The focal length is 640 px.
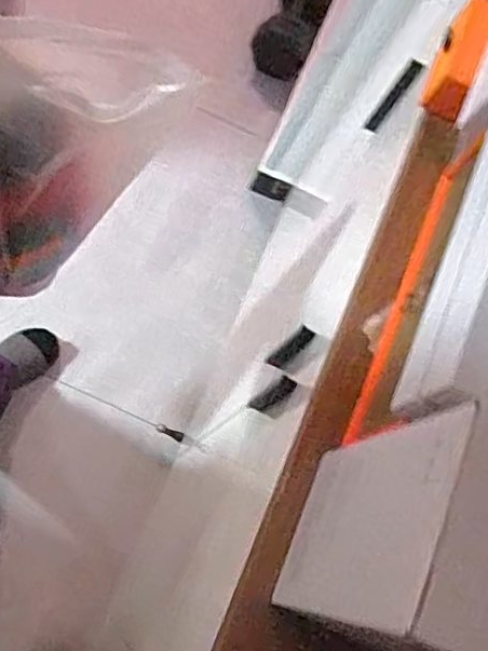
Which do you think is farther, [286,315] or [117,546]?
[286,315]

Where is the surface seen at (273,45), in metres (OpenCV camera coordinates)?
(0.050, -0.676, 1.743)

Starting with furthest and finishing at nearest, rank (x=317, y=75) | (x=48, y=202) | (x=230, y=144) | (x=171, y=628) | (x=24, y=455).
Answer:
(x=230, y=144) → (x=317, y=75) → (x=24, y=455) → (x=171, y=628) → (x=48, y=202)

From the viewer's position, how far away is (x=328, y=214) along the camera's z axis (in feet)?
5.061

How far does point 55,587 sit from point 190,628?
28.5cm

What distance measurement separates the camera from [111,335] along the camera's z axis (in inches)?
55.58

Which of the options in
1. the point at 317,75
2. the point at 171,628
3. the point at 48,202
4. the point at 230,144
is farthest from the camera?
the point at 230,144

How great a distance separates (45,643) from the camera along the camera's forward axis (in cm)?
112.6

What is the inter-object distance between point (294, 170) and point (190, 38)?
611 millimetres

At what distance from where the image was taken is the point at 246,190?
1.614 metres

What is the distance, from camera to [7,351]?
4.179ft

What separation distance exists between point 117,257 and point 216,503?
0.630 meters

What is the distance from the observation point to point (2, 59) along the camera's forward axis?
0.565 m

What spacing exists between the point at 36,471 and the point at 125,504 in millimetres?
204

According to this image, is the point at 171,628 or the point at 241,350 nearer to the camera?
the point at 171,628

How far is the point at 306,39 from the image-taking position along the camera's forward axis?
1.723 metres

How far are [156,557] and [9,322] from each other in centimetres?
59.0

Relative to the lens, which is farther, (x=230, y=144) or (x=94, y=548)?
(x=230, y=144)

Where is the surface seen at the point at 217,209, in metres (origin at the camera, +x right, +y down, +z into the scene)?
(-0.078, -0.268, 1.604)

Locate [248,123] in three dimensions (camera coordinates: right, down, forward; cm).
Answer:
(-0.8, -48.2, 168.7)

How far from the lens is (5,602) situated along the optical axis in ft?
3.772

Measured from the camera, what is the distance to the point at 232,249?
5.163 feet

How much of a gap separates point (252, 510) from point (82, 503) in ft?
1.158
